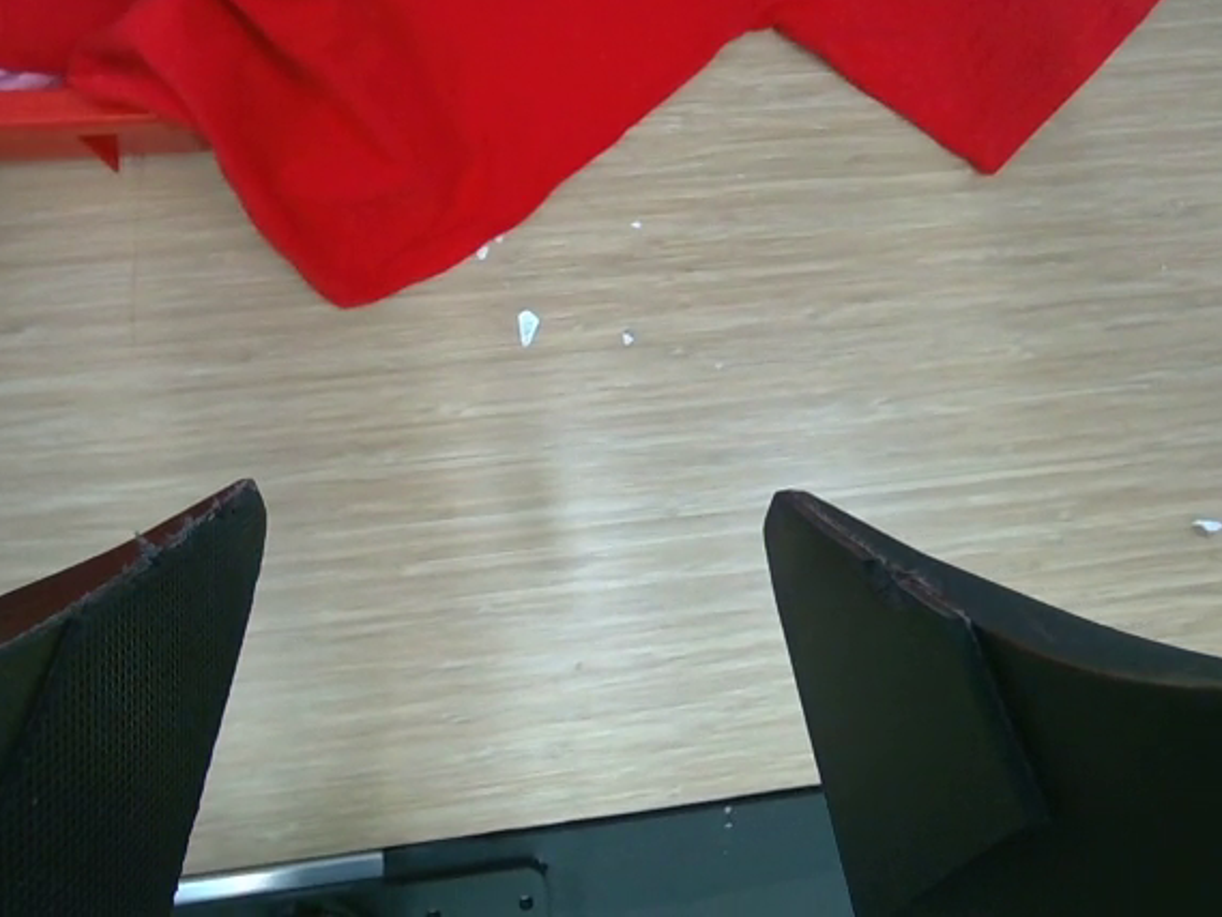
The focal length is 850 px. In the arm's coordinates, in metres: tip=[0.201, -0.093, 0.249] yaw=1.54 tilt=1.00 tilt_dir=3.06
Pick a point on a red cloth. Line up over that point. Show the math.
Red cloth: pixel (398, 59)
Going straight down, the gripper lands at: (484, 510)
Offset right in the image ≈ -0.040 m
Offset up in the image ≈ 0.191 m
Image right, in the arm's axes = (cos(yaw), sin(yaw)) = (cos(1.54), sin(1.54)) = (0.031, 1.000)
Image up, in the arm's axes = (-sin(yaw), cos(yaw)) = (-1.000, 0.031)
Move = offset right × image right + offset up × image up = -0.040 × (0.031, 1.000) + 0.191 × (-1.000, 0.031) = (-0.192, -0.034) m
New position = tip + move = (0.201, -0.093) + (-0.192, -0.034) = (0.009, -0.127) m
Distance to move = √((-0.192)² + (-0.034)²) = 0.195 m
Lined up already (within 0.02 m)? 0.195 ≥ 0.02, so no
